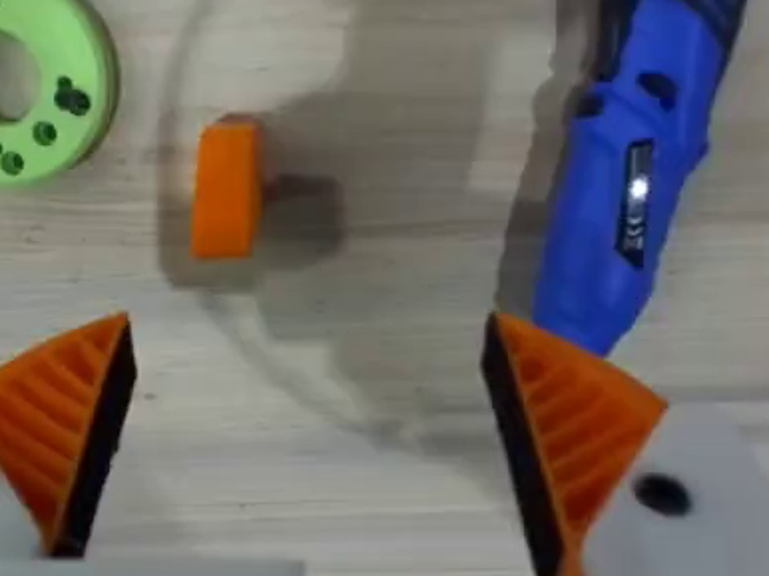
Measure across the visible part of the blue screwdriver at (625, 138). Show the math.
True size ≈ 5.1 cm
Opposite edges: (570, 125), (702, 156)
Size in the image = √((702 − 570)² + (156 − 125)²) = 136 px
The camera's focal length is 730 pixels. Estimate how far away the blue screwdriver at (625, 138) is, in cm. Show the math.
Distance from the camera = focal length × true size ÷ size in the image = 730 × 5.1 ÷ 136 = 27.4 cm
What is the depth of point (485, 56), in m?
0.307
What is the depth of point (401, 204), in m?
0.324
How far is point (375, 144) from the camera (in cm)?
31.7
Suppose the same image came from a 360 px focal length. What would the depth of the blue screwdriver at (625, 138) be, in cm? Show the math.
Distance from the camera = focal length × true size ÷ size in the image = 360 × 5.1 ÷ 136 = 13.5 cm
